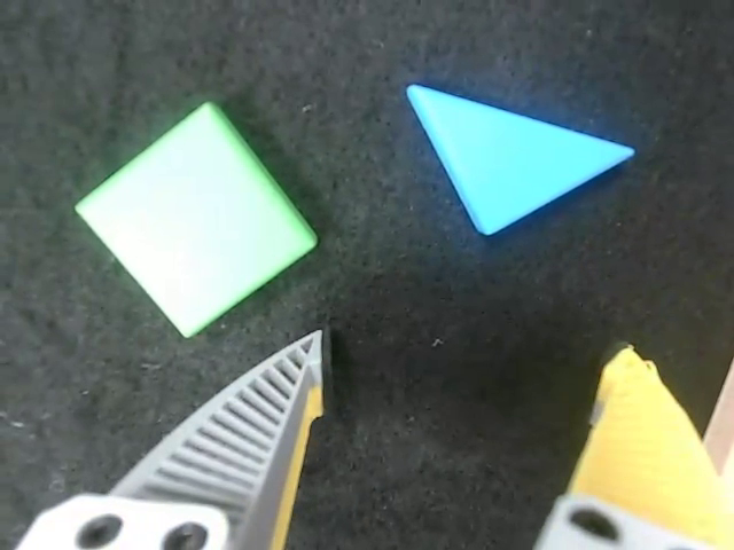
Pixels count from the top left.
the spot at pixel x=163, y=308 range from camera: 11 cm.
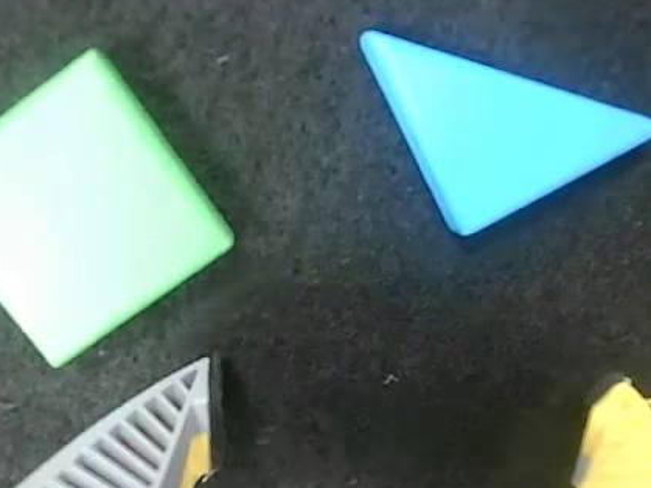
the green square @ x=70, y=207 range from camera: 10 cm.
